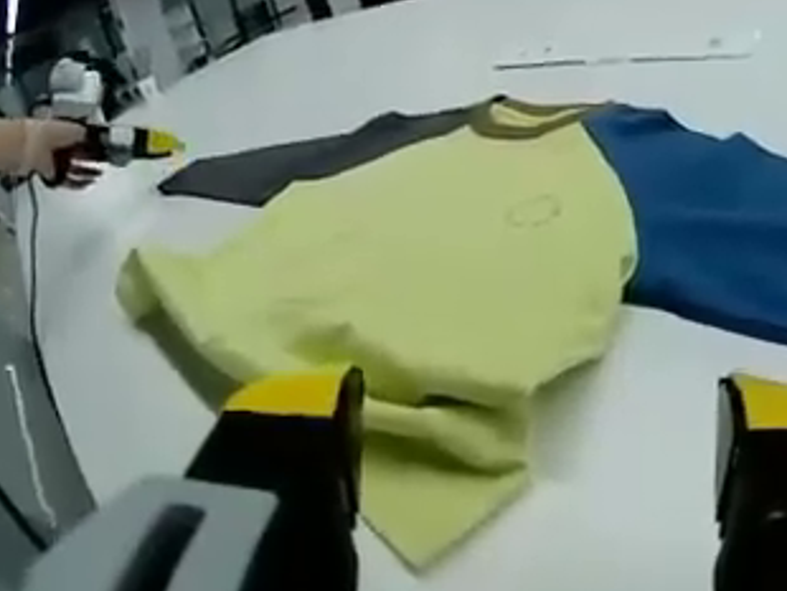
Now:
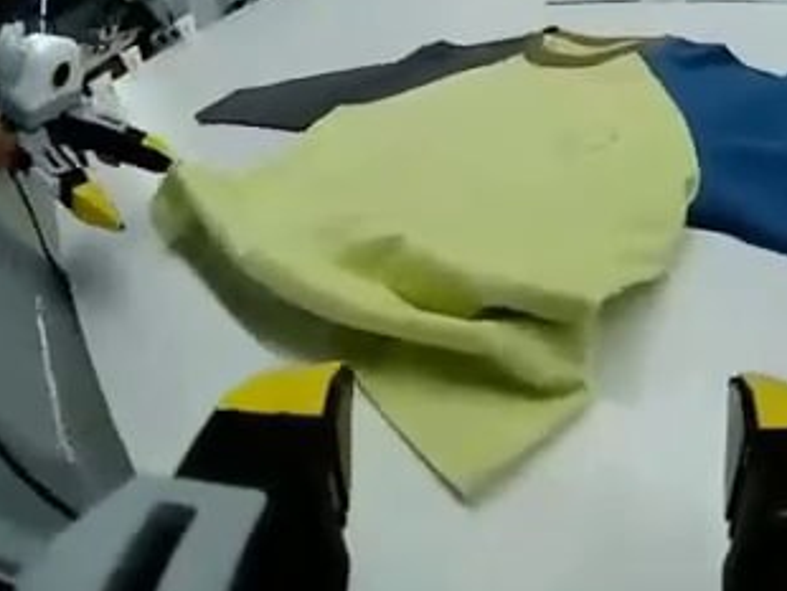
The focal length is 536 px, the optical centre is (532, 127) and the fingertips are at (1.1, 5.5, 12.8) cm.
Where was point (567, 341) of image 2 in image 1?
[506, 424]
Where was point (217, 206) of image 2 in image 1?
[176, 290]
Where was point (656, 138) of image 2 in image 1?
[596, 211]
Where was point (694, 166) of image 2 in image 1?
[632, 240]
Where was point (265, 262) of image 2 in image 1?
[223, 351]
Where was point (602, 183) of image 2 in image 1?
[543, 262]
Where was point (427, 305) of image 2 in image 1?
[373, 393]
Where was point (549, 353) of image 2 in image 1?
[489, 436]
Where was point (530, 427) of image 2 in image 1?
[475, 505]
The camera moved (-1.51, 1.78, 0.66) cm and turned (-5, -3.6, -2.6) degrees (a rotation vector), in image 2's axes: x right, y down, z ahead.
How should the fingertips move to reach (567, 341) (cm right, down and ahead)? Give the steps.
In image 1: (506, 424)
Lens distortion: too large to triangulate
Estimated depth ~ 17.7 cm
Right of the camera ~ 1.2 cm
Down from the camera ~ 7.5 cm
From the fingertips = (right, down, depth) - fingertips = (1.2, 7.5, 17.7) - (1.1, 5.5, 12.8) = (0.1, 2.0, 4.9) cm
Would closing now pinch that exact spot? no
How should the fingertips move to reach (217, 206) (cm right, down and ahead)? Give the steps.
In image 1: (176, 290)
Lens distortion: too large to triangulate
Estimated depth ~ 27.2 cm
Right of the camera ~ -18.5 cm
Down from the camera ~ 4.7 cm
From the fingertips = (right, down, depth) - fingertips = (-18.5, 4.7, 27.2) - (1.1, 5.5, 12.8) = (-19.6, -0.8, 14.4) cm
Would closing now pinch that exact spot? no
